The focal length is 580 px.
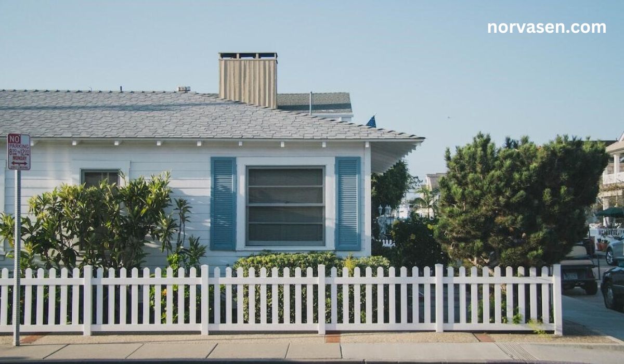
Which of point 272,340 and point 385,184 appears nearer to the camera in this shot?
point 272,340

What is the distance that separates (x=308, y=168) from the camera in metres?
10.6

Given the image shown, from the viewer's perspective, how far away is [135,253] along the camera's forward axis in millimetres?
9844

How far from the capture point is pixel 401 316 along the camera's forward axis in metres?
8.32

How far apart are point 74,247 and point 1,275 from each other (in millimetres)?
1332

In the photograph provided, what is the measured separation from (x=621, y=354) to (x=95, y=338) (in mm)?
7065

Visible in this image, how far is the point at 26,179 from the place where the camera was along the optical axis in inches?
415

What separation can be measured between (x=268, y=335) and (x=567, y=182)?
4.86 metres

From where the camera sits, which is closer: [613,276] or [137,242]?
[137,242]

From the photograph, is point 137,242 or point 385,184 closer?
point 137,242

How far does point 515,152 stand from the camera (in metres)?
8.50

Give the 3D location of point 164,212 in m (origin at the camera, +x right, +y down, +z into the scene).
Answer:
(-2.56, 0.54, 10.04)

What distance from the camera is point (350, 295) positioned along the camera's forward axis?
8586 millimetres

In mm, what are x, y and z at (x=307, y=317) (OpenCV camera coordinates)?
(-71, 1951, 8281)

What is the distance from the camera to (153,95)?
44.0ft

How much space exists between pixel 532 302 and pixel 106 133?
7.64 metres

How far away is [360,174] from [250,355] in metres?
4.27

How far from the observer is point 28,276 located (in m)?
8.30

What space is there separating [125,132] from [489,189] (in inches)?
252

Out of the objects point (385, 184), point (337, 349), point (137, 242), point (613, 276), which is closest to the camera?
point (337, 349)

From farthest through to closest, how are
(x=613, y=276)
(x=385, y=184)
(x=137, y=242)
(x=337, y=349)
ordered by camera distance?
(x=385, y=184) > (x=613, y=276) > (x=137, y=242) > (x=337, y=349)

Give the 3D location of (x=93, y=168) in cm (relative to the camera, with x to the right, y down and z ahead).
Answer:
(-400, -25, 1055)

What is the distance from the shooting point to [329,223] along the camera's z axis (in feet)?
34.0
